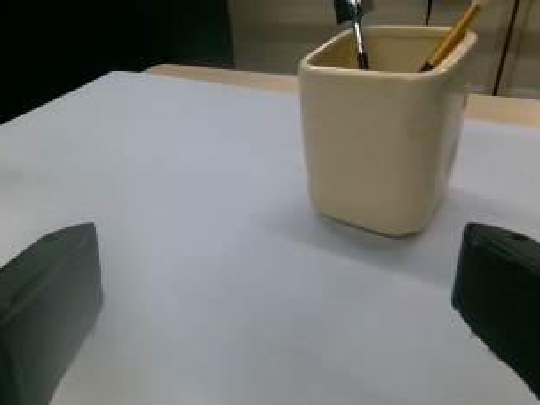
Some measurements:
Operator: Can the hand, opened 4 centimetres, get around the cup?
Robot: No.
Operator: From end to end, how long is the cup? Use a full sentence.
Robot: The estimate for the length of the cup is 12.9 centimetres.
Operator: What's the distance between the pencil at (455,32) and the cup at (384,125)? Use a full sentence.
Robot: The distance separating the pencil and the cup is roughly 7.4 centimetres.
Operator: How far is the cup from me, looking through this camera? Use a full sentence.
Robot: The distance between the camera and the cup comes out to 20.0 centimetres.
